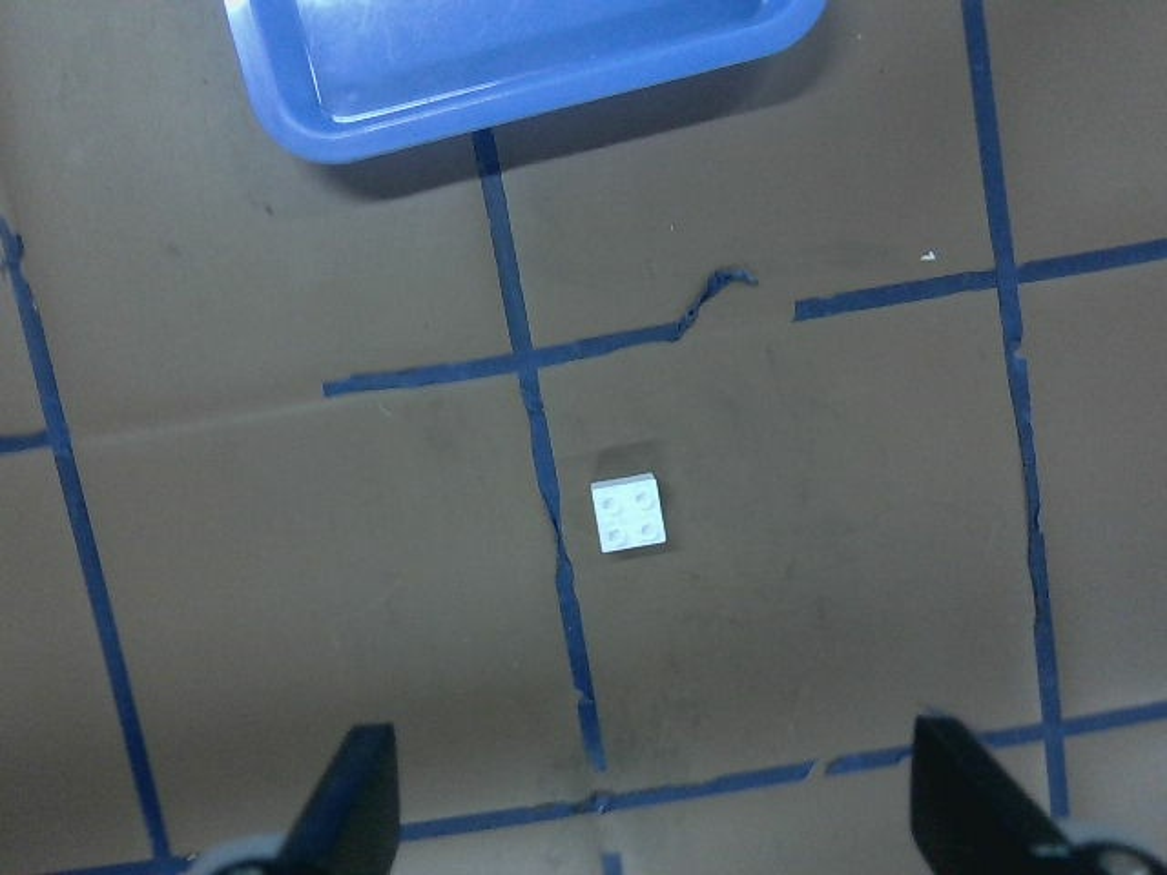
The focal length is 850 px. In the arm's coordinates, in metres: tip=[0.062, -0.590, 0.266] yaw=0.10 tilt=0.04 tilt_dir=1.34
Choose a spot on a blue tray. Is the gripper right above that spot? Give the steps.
Blue tray: at (351, 81)
Spot straight below the gripper: (609, 528)
Offset right in the picture ≈ -0.118 m
Offset up in the picture ≈ 0.215 m
Picture right, in the arm's axes = (cos(yaw), sin(yaw)) = (cos(0.10), sin(0.10)) = (0.995, 0.100)
Picture up, in the arm's axes = (-sin(yaw), cos(yaw)) = (-0.100, 0.995)
Move = offset right × picture right + offset up × picture up = -0.118 × (0.995, 0.100) + 0.215 × (-0.100, 0.995) = (-0.139, 0.202) m
New position = tip + move = (0.062, -0.590) + (-0.139, 0.202) = (-0.077, -0.388) m
Distance to move = √((-0.139)² + 0.202²) = 0.245 m
Lined up (within 0.02 m)? 0.245 ≥ 0.02, so no
